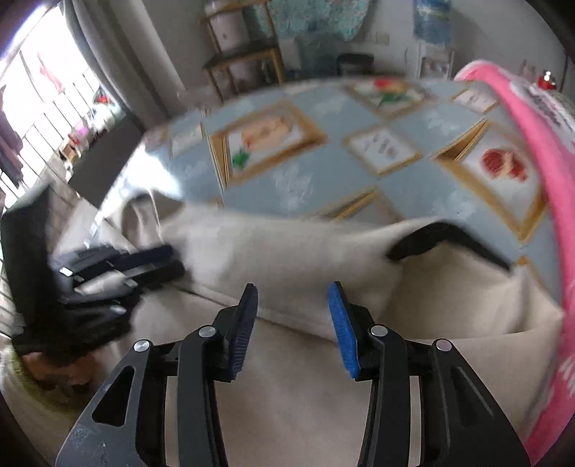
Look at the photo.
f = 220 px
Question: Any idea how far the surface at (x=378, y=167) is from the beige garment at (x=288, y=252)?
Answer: 13.2 cm

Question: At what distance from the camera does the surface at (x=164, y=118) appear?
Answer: 124.2 cm

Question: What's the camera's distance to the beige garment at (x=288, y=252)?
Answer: 13.4 cm

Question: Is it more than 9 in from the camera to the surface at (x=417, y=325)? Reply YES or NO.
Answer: NO

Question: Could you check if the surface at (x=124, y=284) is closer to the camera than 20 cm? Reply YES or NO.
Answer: YES

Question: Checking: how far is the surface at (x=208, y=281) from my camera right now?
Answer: 14.9 cm

